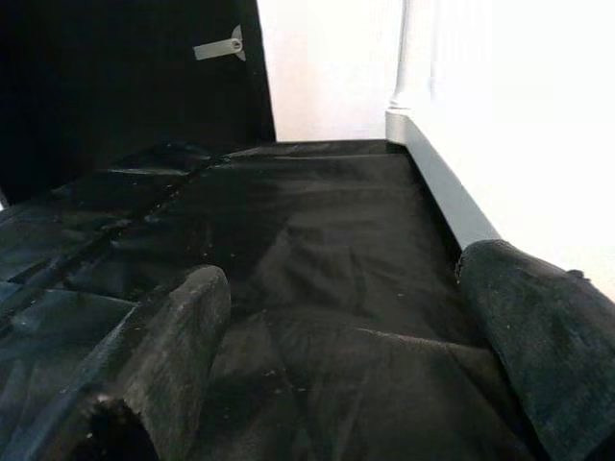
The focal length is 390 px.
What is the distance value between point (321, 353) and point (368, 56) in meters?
0.52

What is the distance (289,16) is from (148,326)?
2.185 ft

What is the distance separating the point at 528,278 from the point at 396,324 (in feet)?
0.51

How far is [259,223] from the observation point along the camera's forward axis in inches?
14.71

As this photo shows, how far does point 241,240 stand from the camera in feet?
1.12

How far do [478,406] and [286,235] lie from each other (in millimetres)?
207

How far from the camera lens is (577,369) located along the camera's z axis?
6.4cm

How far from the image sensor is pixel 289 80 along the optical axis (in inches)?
26.46

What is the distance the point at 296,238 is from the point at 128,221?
18.7cm

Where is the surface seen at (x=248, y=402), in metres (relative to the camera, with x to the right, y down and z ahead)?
(-0.030, 0.083, 0.188)

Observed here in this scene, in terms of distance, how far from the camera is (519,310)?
79mm

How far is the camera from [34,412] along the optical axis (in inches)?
7.92

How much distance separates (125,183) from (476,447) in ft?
1.60

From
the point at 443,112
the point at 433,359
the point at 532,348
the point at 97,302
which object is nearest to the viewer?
the point at 532,348

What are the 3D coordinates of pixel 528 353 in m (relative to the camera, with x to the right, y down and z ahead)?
(0.042, 0.024, 0.075)

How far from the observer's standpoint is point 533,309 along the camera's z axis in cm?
7.5

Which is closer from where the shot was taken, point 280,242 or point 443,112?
point 280,242

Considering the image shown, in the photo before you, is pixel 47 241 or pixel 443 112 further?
pixel 443 112

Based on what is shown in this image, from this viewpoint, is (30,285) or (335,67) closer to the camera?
(30,285)

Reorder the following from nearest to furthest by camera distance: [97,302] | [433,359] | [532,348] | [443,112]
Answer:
1. [532,348]
2. [433,359]
3. [97,302]
4. [443,112]

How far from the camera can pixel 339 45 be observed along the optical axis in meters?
0.61

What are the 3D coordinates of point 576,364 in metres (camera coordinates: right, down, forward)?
(0.044, 0.022, 0.064)

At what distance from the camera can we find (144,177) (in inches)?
20.82
